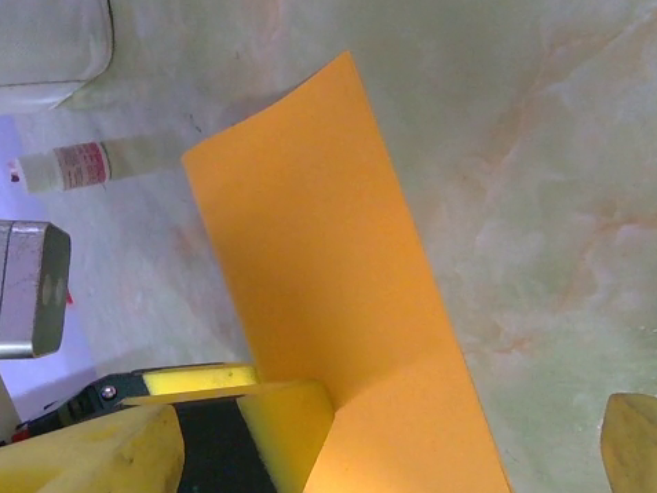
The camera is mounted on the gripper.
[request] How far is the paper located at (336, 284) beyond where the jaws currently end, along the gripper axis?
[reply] 0.092 meters
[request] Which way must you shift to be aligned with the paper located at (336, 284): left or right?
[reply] Left
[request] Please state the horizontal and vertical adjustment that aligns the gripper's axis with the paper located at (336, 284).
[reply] Left by 0.017 meters, down by 0.029 meters
